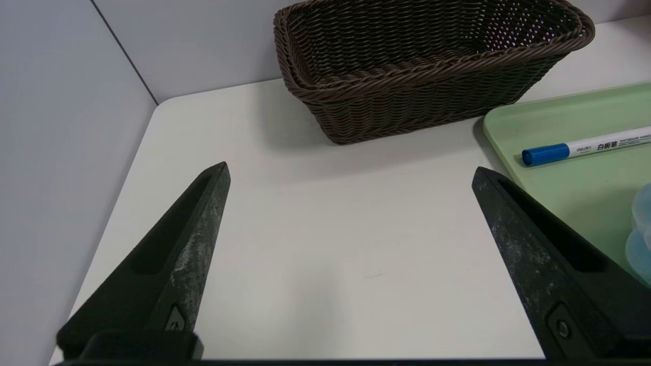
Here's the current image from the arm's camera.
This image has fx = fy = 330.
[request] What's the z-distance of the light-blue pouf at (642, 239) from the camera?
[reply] 0.217 m or so.
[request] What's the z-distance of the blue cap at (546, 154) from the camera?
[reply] 0.313 m or so.
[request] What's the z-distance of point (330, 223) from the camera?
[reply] 0.317 m or so.
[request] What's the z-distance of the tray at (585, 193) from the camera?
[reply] 0.295 m or so.
